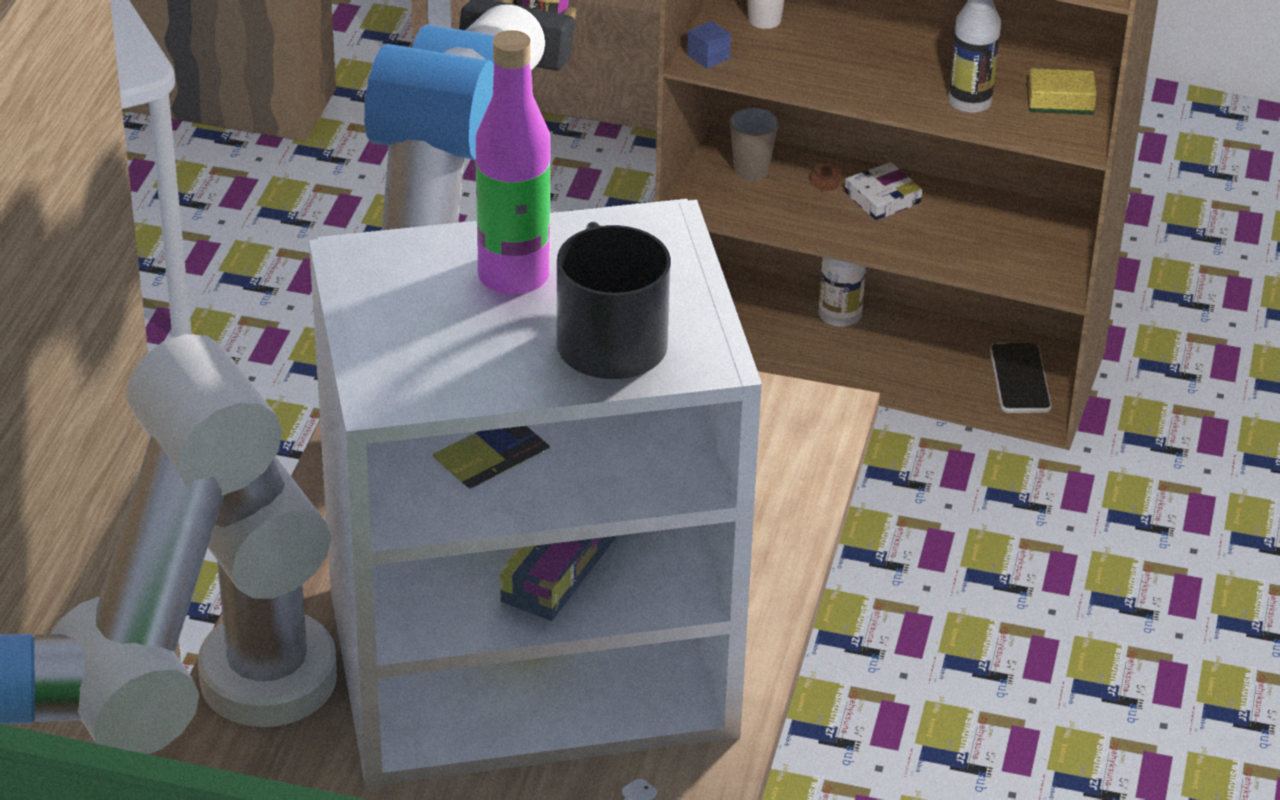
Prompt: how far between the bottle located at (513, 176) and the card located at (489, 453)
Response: Somewhere around 0.8 ft.

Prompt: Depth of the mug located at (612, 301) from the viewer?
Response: Roughly 8.0 ft from the viewpoint.

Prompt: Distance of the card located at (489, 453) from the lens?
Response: Around 8.6 ft.

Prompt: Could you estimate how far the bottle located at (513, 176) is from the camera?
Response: It's roughly 8.2 ft from the lens.

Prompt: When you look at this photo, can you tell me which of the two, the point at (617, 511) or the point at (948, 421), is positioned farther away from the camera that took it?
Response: I think the point at (948, 421).

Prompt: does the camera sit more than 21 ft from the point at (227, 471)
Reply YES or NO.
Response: NO

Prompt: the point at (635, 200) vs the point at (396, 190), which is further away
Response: The point at (635, 200), it's more distant.

